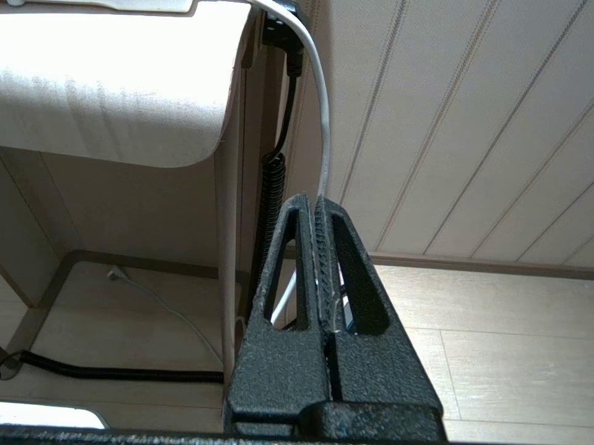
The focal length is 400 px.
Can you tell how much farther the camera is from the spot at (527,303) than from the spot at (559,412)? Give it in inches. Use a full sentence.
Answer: With the spot at (559,412) set to zero depth, the spot at (527,303) sits at 6.1 in.
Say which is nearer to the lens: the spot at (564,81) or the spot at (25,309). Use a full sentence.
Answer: Of the spot at (564,81) and the spot at (25,309), the one in front from the camera's view is the spot at (564,81).
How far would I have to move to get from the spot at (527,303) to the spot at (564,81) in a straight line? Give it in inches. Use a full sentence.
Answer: distance from the spot at (527,303) to the spot at (564,81) is roughly 23.1 in
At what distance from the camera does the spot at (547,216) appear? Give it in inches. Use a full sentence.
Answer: The spot at (547,216) is at a depth of 34.0 in.
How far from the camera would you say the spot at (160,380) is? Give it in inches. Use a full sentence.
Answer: As far as I can tell, the spot at (160,380) is 30.8 in from the camera.
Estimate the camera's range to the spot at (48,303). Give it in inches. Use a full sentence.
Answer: The spot at (48,303) has a depth from the camera of 33.0 in.
